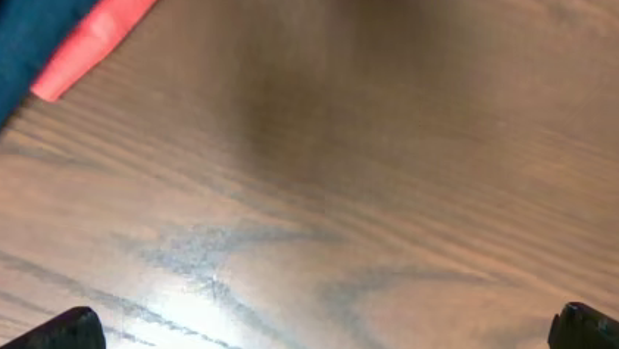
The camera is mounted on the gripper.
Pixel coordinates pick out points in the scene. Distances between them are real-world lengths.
Between the spot at (194, 49) and the spot at (431, 153), the distance is 16.0 cm.
Between the spot at (260, 87) and the spot at (34, 46), the distance is 12.0 cm.
Between the spot at (265, 94) and the spot at (124, 43), the distance is 8.9 cm.
The depth at the spot at (260, 87) is 29.2 cm.
The distance between the lens and the spot at (431, 153) is 30.0 cm.
The camera sees the spot at (124, 43) at a depth of 28.6 cm.
